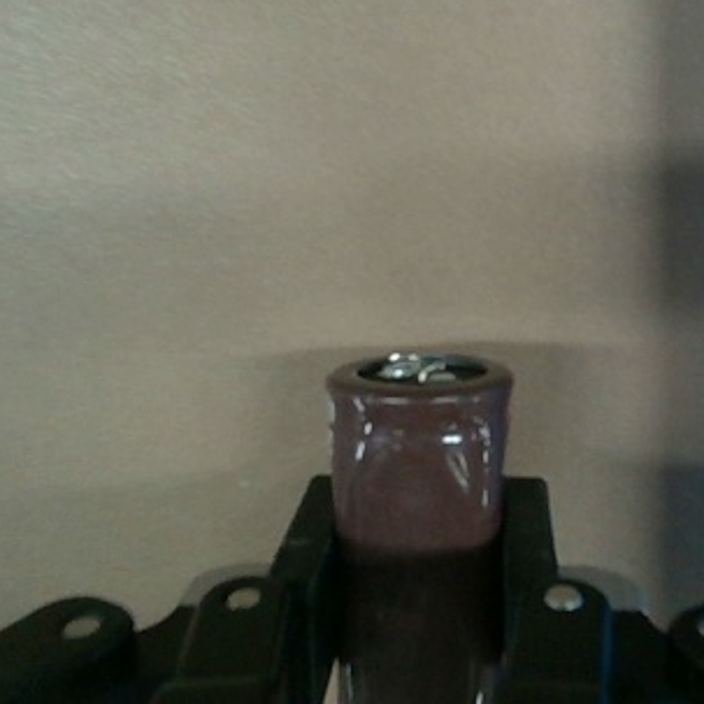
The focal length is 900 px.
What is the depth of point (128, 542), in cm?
17.8
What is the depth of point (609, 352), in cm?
17.8
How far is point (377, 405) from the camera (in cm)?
13.1
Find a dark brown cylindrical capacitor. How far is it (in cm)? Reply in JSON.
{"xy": [419, 419], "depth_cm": 13.1}
